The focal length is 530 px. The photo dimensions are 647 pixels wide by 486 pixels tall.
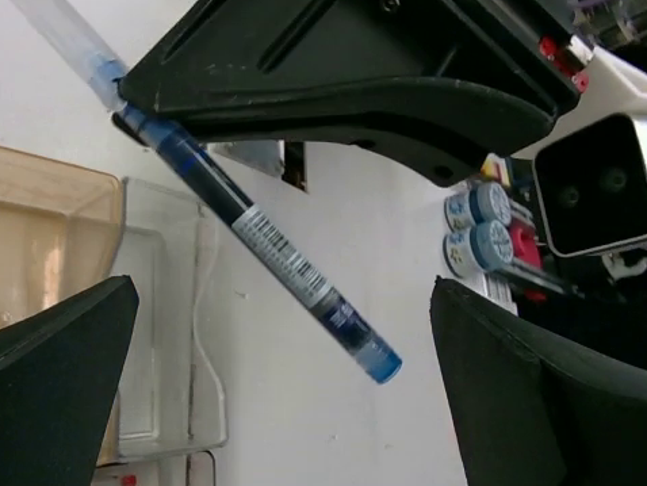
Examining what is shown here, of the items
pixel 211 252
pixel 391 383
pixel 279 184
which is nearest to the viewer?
pixel 211 252

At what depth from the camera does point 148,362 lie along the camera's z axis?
1.214 feet

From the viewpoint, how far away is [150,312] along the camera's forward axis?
381 millimetres

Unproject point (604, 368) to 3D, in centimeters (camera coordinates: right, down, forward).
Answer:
(4.4, 1.9, 8.4)

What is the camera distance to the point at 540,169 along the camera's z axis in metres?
0.200

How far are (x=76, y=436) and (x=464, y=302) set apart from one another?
0.295 ft

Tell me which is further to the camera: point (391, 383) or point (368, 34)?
point (391, 383)

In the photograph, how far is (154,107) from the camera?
0.126m

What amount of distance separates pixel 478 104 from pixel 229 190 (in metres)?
0.075

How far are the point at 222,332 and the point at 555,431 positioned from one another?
364 mm

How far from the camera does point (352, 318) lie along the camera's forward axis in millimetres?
142

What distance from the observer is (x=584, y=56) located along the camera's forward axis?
6.14 inches

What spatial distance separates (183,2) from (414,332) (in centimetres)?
43.4

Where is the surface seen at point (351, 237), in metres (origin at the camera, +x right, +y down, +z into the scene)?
(0.030, -0.006, 0.586)

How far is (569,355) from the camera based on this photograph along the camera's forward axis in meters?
0.091

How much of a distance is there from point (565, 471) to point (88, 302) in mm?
100

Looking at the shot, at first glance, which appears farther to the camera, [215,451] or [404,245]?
[404,245]

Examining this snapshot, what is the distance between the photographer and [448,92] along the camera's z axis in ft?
0.486

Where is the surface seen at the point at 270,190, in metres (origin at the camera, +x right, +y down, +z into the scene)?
(-0.052, -0.051, 0.507)

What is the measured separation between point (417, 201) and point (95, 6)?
45.9 centimetres

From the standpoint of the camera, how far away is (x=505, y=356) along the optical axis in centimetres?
9.6

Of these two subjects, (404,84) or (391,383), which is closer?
(404,84)

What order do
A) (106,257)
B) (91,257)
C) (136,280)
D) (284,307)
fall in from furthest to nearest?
(284,307)
(136,280)
(91,257)
(106,257)
